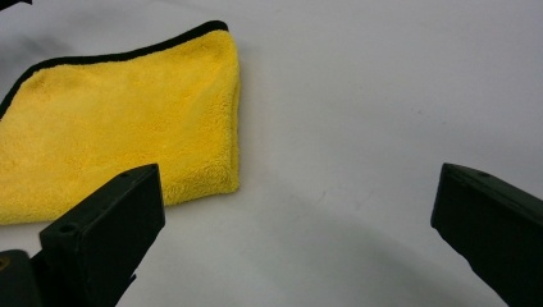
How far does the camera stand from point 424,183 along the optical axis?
143mm

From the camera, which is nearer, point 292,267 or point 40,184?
point 292,267

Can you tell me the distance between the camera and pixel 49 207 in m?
0.169

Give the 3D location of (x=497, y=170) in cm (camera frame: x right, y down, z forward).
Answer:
(11.5, 0.9, 14.0)

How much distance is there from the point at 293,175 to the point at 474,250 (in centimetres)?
9.6

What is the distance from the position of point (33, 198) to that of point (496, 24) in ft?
1.114

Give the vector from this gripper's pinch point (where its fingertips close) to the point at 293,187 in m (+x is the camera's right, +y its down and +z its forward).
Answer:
(0.004, 0.013, 0.044)

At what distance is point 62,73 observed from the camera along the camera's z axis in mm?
237

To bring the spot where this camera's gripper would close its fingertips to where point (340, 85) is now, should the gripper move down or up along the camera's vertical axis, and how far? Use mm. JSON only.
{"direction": "up", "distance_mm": 55}

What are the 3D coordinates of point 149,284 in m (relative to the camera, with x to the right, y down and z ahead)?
(-0.061, 0.066, 0.139)

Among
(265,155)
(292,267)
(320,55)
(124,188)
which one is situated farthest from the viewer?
(320,55)

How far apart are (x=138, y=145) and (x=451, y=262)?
18.3 cm

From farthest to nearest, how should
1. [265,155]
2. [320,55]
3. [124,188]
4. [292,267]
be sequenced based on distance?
[320,55] → [265,155] → [292,267] → [124,188]

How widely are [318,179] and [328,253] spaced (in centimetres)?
4.1

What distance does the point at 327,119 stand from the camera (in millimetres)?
181

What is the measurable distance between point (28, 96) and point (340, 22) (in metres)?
0.274

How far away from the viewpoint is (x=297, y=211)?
0.147m

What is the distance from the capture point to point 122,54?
0.794 ft

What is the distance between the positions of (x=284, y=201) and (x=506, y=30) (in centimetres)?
20.3

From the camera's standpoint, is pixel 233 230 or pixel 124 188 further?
pixel 233 230

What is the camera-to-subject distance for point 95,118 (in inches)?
8.15

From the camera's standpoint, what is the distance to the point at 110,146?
0.187 m

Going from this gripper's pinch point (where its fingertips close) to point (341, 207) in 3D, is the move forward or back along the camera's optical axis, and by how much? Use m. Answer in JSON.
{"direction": "forward", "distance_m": 0.031}

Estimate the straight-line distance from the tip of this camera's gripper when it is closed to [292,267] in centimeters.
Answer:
5.1

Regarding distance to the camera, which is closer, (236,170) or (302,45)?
(236,170)

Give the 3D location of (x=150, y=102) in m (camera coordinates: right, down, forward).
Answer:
(-0.088, -0.037, 0.203)

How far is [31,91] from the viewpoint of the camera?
235 mm
